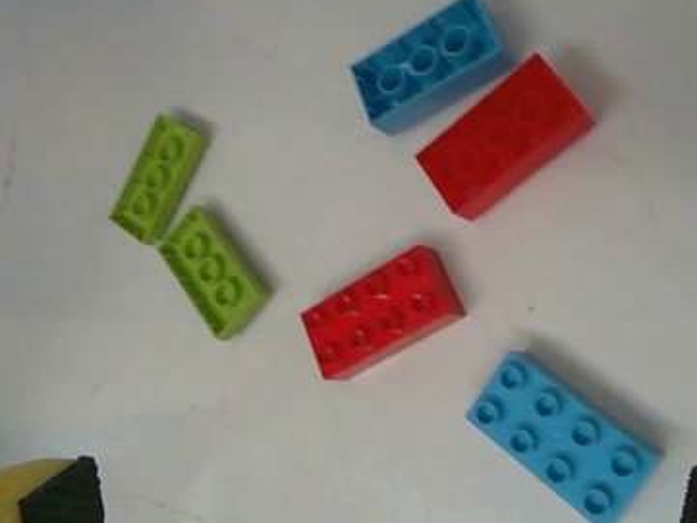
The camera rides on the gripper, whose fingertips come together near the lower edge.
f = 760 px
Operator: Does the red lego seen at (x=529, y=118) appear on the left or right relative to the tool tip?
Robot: right
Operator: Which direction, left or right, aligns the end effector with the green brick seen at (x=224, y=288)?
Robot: left
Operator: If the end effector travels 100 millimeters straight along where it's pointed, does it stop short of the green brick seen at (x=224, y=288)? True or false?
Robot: true
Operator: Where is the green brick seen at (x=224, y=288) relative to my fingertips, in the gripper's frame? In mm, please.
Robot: left: 80 millimeters, down: 117 millimeters, forward: 244 millimeters
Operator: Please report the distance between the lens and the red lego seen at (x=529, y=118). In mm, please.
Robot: 291 millimeters
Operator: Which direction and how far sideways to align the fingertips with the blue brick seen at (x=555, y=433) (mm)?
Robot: right: 59 millimeters
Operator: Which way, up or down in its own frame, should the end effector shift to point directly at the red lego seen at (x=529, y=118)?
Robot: down
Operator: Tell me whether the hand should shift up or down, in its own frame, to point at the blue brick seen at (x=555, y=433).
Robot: down
